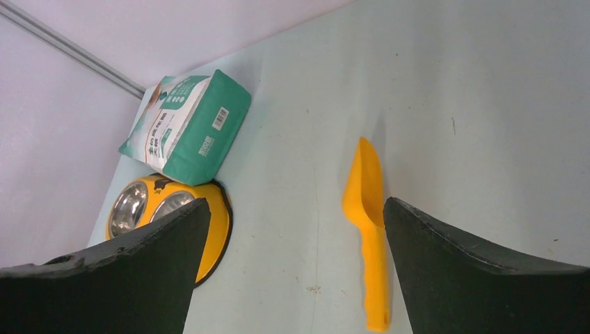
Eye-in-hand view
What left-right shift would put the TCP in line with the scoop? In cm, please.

Right by 7.9 cm

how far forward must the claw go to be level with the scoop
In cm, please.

12.3 cm

